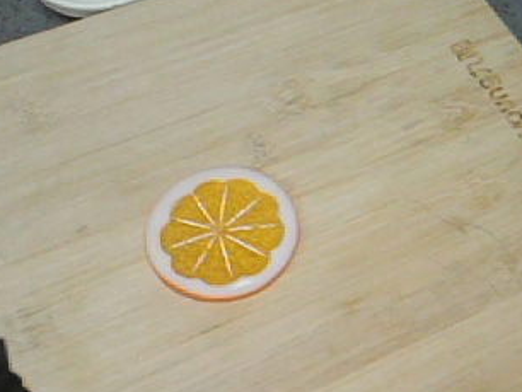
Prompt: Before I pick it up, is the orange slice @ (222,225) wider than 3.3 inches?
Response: Nope.

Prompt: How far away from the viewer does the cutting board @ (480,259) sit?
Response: Approx. 12.4 inches.

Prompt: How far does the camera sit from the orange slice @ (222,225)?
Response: Approx. 12.5 inches.

